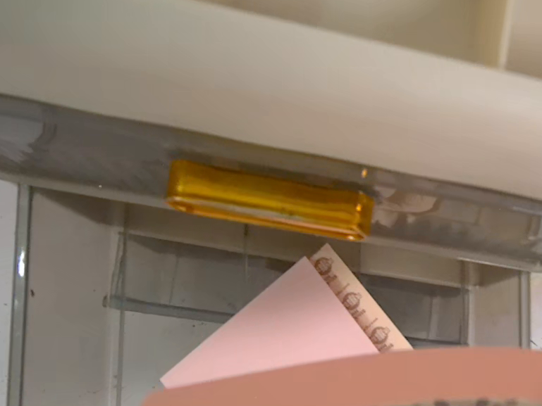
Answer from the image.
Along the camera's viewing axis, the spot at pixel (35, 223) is 0.191 m out.
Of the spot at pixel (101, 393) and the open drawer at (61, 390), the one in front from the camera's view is the open drawer at (61, 390).
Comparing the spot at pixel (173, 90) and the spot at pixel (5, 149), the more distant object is the spot at pixel (5, 149).
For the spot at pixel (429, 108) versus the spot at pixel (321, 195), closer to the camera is the spot at pixel (429, 108).
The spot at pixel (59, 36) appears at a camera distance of 0.085 m.
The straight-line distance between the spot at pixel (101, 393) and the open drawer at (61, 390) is 0.033 m.
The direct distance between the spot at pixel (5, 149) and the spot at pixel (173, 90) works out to 0.076 m.
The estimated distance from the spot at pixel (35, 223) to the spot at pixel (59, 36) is 0.119 m.
